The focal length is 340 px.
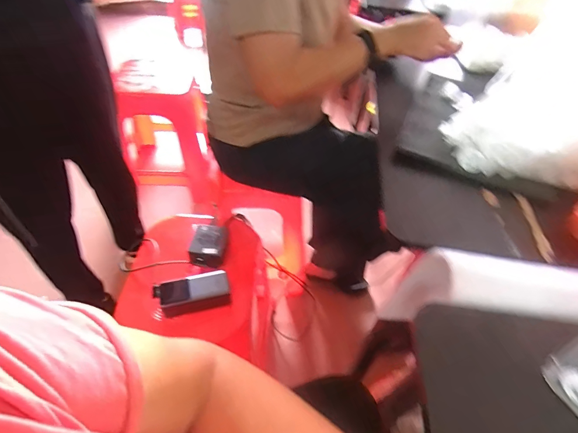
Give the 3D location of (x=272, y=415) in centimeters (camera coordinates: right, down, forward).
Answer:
(-1.4, 16.8, 29.0)

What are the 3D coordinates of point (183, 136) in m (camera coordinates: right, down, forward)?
(-0.517, -0.394, 1.687)

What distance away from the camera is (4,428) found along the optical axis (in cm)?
14.4

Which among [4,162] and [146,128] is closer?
[4,162]

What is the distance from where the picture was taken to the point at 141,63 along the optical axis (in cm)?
128.0

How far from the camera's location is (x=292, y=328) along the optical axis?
43.39 inches

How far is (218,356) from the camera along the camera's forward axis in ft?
1.092

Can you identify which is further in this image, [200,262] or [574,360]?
[200,262]

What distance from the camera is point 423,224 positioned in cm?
65.1

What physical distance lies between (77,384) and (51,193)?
1003mm

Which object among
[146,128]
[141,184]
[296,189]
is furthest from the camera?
[146,128]

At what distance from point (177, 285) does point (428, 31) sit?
0.684 metres

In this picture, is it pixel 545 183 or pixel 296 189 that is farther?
pixel 296 189

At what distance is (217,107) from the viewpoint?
2.641 feet

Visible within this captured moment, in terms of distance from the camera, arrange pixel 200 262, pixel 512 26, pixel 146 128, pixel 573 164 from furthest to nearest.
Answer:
1. pixel 146 128
2. pixel 512 26
3. pixel 200 262
4. pixel 573 164

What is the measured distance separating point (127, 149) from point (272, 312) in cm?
100.0

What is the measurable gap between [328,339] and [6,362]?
958 mm

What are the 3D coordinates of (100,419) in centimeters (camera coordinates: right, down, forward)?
(-10.3, 11.1, 18.7)

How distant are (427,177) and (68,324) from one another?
21.85 inches

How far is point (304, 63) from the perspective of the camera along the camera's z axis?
636mm

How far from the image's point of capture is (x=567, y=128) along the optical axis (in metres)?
0.700

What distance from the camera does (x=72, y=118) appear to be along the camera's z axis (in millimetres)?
774

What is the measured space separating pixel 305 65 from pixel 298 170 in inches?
10.04
